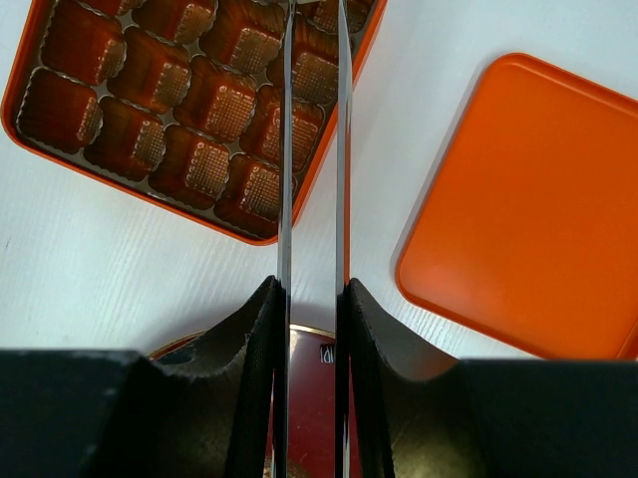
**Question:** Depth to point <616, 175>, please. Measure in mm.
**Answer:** 272 millimeters.

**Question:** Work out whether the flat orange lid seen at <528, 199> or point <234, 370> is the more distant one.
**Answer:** The flat orange lid seen at <528, 199>, I'd say.

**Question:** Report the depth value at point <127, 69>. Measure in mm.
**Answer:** Somewhere near 239 millimeters.

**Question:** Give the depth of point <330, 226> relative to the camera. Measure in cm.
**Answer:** 28.3 centimeters or so.

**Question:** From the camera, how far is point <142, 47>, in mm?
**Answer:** Point <142, 47> sits about 243 millimeters away.

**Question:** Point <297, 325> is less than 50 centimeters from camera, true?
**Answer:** yes

